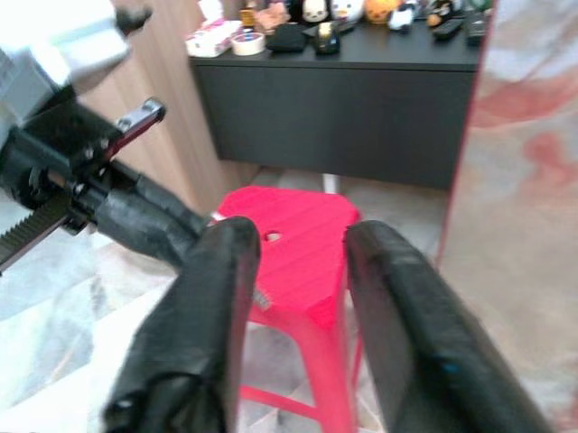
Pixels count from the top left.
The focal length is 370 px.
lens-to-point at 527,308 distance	0.29 m
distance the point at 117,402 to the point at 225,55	1.06 m
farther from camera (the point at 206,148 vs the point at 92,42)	the point at 206,148
